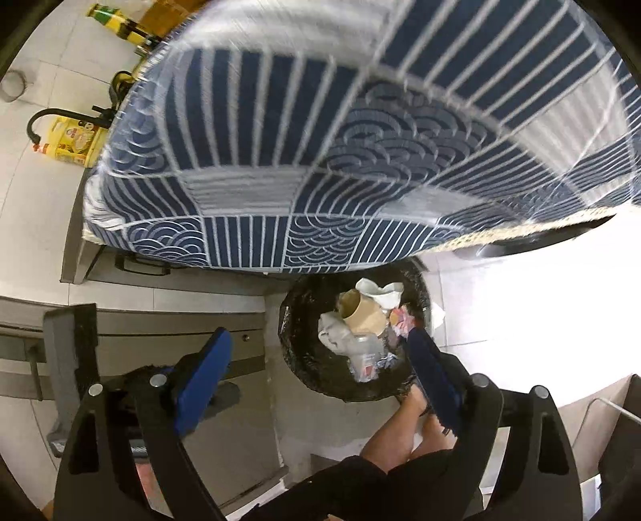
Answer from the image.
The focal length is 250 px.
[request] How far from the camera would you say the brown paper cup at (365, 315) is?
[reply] 39.7 cm.
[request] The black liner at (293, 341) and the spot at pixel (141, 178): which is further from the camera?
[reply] The black liner at (293, 341).
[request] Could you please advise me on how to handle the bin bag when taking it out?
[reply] Gather the top edges and lift gently
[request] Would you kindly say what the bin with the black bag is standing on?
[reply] The bin is standing on the light-coloured floor.
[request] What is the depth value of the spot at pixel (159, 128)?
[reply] 7.8 cm.
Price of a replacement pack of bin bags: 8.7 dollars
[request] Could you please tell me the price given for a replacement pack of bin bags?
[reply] The price given for a replacement pack of bin bags is 8.7 dollars.
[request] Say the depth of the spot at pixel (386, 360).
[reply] 38.3 cm.
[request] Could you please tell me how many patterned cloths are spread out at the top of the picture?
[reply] Just one
